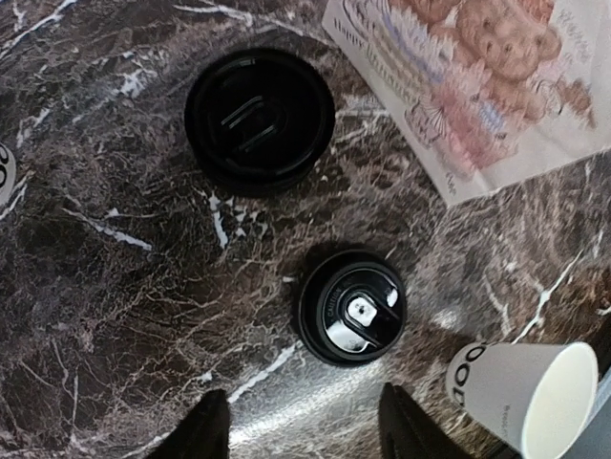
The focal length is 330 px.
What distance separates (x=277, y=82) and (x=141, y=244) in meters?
0.147

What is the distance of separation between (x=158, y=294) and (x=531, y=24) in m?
0.284

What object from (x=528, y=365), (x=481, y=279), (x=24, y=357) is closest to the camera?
(x=528, y=365)

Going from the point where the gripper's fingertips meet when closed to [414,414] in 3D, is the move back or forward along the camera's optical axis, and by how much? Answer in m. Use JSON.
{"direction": "back", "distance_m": 0.020}

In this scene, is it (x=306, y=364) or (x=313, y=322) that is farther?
(x=306, y=364)

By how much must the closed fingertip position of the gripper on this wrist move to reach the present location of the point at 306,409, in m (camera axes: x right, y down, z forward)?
(0.005, 0.082, 0.132)

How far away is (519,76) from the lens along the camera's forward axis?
0.138m

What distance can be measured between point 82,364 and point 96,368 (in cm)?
1.3

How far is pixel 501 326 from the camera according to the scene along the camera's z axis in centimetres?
26.2

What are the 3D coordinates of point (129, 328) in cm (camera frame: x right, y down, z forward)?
(-12.3, 7.1, 21.1)

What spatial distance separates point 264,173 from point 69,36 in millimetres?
263

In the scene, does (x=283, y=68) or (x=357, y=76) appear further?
(x=357, y=76)

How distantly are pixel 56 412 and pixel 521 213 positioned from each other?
46.9cm

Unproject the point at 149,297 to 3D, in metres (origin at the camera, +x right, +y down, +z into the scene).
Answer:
(-0.107, 0.048, 0.217)

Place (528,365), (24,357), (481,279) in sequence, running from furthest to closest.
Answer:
(481,279), (24,357), (528,365)

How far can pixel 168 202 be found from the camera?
0.228 metres

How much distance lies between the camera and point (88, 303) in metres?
0.208

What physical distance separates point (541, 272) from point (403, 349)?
0.609 feet

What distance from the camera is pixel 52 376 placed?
19.3 centimetres

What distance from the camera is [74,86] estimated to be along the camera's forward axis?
22.5cm

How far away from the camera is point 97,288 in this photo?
0.692ft

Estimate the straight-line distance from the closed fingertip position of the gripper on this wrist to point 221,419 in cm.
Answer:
2.9

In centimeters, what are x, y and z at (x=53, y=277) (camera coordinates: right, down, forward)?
(-19.0, 3.7, 20.5)

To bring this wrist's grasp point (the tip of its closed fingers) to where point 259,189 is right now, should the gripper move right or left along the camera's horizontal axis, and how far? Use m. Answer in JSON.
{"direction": "left", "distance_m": 0.025}

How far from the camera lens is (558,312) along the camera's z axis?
0.279 meters

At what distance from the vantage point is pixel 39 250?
20.5 cm

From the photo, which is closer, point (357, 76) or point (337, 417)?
point (337, 417)
